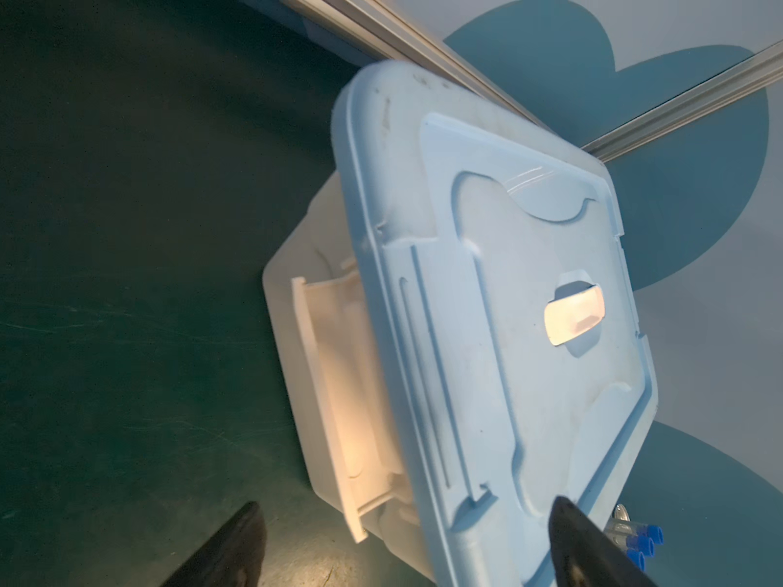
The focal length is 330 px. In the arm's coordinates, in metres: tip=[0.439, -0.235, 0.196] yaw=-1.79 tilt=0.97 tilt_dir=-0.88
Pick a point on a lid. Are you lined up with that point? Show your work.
Lid: at (483, 209)
Spot straight below the gripper: (225, 454)
Gap right in the image ≈ 0.052 m
Gap up in the image ≈ 0.112 m
Image right, in the arm's axes = (cos(yaw), sin(yaw)) = (cos(-1.79), sin(-1.79)) = (-0.217, -0.976)
Image up, in the arm's axes = (-sin(yaw), cos(yaw)) = (0.976, -0.217)
Move = gap right × image right + gap up × image up = 0.052 × (-0.217, -0.976) + 0.112 × (0.976, -0.217) = (0.098, -0.075) m
New position = tip + move = (0.439, -0.235) + (0.098, -0.075) = (0.537, -0.310) m
Length of the move = √(0.098² + (-0.075)²) = 0.123 m
Lined up (within 0.02 m)? 0.123 ≥ 0.02, so no
